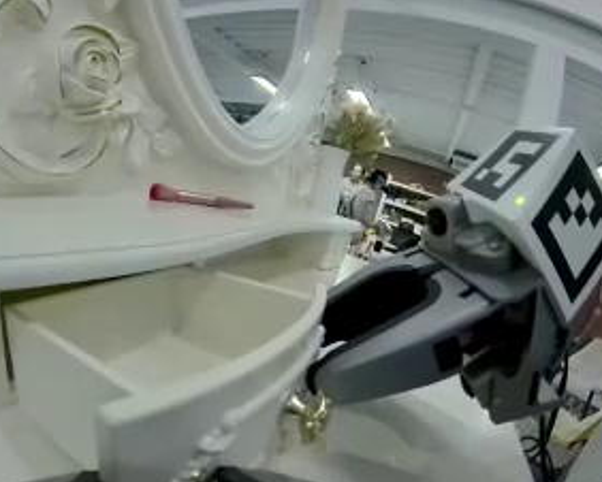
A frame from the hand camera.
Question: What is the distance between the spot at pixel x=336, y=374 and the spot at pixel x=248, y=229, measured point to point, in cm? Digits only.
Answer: 12.6

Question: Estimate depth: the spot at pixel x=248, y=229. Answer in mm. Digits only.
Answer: 245

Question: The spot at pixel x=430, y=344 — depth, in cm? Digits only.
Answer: 16.0

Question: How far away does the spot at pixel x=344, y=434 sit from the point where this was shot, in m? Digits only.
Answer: 0.194

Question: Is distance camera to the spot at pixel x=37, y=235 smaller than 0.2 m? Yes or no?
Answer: yes

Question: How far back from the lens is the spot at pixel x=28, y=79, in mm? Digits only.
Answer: 158

